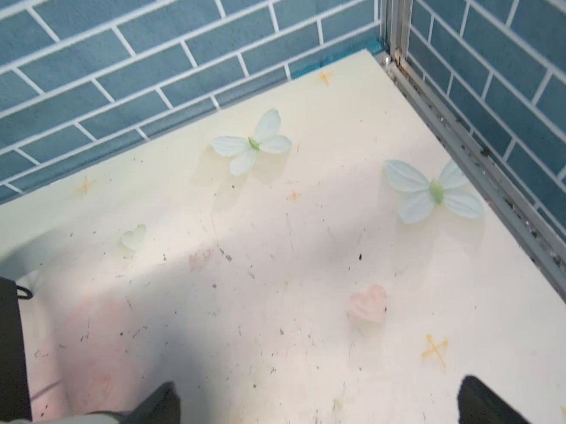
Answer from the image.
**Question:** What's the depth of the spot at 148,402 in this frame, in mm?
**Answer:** 84 mm

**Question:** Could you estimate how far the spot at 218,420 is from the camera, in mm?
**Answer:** 259 mm

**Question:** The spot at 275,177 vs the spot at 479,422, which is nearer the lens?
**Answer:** the spot at 479,422

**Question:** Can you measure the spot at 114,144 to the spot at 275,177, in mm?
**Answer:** 294 mm

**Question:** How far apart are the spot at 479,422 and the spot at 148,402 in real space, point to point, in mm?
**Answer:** 92 mm

